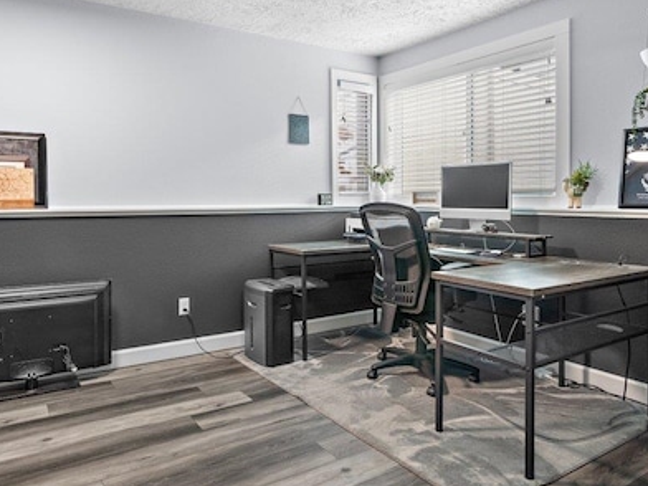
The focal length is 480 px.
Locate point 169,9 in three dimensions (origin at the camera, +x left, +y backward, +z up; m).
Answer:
(1.11, -3.21, 1.67)

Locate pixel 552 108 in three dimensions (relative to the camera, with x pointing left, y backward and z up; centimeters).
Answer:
(-155, -336, 93)

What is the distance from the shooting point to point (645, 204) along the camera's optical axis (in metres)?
2.88

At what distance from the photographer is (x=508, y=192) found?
3.22 meters

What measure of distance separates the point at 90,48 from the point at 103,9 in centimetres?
30

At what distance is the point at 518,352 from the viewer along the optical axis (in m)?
3.47

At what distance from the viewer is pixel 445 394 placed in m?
2.92

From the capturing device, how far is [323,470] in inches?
83.7

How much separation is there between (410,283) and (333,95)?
2.12 metres

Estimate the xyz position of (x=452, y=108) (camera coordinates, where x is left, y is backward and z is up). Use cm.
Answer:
(-105, -403, 114)

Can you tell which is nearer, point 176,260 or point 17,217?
point 17,217

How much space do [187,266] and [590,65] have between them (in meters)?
3.00

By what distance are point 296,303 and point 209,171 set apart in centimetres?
130

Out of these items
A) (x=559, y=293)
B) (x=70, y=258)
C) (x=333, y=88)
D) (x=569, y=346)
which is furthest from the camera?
(x=333, y=88)

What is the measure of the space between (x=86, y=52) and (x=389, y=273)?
249cm

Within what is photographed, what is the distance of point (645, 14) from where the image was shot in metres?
2.82

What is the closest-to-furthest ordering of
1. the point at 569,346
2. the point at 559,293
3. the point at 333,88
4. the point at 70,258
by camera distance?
the point at 559,293 → the point at 569,346 → the point at 70,258 → the point at 333,88

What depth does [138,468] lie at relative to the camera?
6.83 feet

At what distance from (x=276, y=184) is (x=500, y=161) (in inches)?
68.4

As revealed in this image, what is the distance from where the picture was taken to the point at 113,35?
313 centimetres

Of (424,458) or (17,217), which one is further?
(17,217)

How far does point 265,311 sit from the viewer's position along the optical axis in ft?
10.8

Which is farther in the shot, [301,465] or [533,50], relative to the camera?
[533,50]
